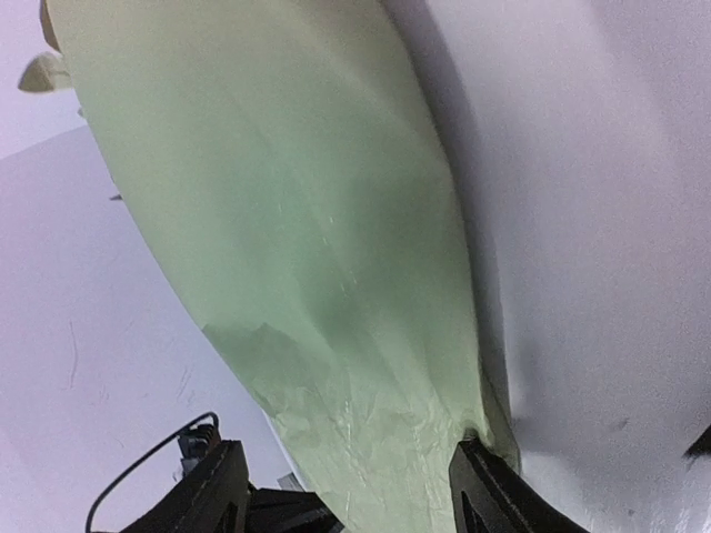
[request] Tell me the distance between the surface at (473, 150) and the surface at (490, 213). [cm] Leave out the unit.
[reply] 1.1
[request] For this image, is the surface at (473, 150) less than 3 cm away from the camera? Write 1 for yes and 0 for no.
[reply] 0
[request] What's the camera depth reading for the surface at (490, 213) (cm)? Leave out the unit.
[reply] 6.4
